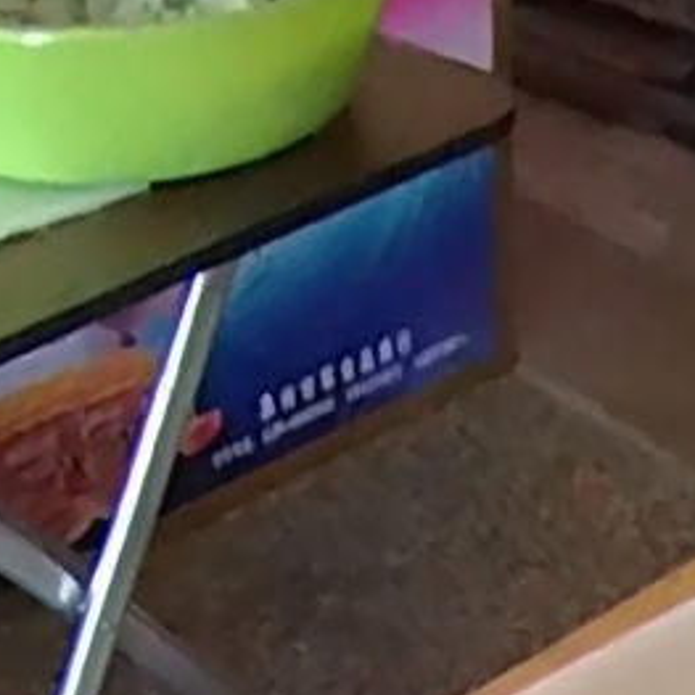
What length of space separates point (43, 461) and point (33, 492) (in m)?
0.05

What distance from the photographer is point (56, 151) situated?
2.718 ft

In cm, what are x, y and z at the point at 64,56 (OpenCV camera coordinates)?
(-13.4, -13.7, 77.5)

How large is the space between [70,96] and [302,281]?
80.4 cm

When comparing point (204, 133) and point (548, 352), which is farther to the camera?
point (548, 352)

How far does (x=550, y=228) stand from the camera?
1836 mm

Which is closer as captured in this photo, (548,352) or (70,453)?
(70,453)

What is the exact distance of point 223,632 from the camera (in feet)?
5.26

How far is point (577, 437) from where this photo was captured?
1.69 metres

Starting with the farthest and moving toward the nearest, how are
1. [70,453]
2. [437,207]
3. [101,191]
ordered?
[437,207]
[70,453]
[101,191]

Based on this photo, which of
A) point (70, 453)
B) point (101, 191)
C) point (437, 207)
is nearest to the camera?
point (101, 191)

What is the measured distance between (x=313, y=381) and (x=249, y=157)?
853 mm

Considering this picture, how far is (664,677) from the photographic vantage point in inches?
16.96

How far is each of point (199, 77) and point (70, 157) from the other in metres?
0.08

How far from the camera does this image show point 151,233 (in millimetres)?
871

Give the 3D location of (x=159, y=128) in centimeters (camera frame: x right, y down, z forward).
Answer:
(-9.6, -11.1, 82.7)

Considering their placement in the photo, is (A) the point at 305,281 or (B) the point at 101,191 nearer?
(B) the point at 101,191

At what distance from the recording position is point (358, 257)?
1629 millimetres

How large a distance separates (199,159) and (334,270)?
765 mm

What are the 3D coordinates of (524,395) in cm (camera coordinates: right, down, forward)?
(19.6, 5.3, 175.8)

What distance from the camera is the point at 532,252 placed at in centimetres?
184.1

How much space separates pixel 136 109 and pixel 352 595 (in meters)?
0.85

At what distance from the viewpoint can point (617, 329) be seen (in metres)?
1.86
